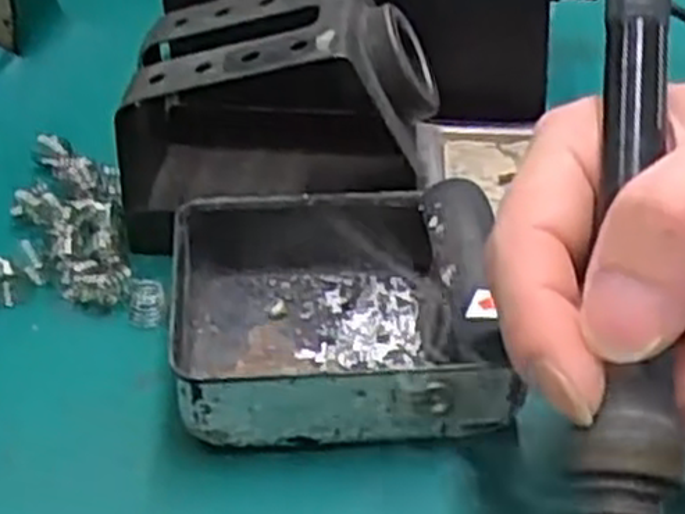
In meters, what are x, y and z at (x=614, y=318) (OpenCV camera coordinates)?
(0.050, 0.011, 0.194)

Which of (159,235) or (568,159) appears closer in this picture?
(568,159)

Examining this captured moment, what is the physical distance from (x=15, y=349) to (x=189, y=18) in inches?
5.00

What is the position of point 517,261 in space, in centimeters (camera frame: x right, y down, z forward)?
(3.5, 0.1, 21.0)

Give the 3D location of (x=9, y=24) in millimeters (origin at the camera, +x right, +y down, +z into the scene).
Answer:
(-137, -95, 427)

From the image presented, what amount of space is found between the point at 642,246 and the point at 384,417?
99 millimetres

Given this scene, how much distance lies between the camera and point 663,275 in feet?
0.62

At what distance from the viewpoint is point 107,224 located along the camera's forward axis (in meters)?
0.34

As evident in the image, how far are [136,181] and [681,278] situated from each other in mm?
186

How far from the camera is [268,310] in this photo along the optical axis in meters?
0.31

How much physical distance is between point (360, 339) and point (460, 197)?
0.05m

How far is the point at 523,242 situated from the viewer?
213mm

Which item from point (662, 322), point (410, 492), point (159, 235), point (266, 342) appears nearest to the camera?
point (662, 322)

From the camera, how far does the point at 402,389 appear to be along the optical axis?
0.26 m

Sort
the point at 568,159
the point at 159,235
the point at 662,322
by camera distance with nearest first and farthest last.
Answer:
1. the point at 662,322
2. the point at 568,159
3. the point at 159,235

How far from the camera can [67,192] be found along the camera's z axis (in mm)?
359

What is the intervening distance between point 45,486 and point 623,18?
0.585 feet

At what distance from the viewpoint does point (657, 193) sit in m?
0.19

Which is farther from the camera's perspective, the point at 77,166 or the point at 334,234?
the point at 77,166

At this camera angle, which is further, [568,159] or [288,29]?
[288,29]

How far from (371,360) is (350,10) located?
10.9cm

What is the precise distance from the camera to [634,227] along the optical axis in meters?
0.19

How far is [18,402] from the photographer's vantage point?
0.29m
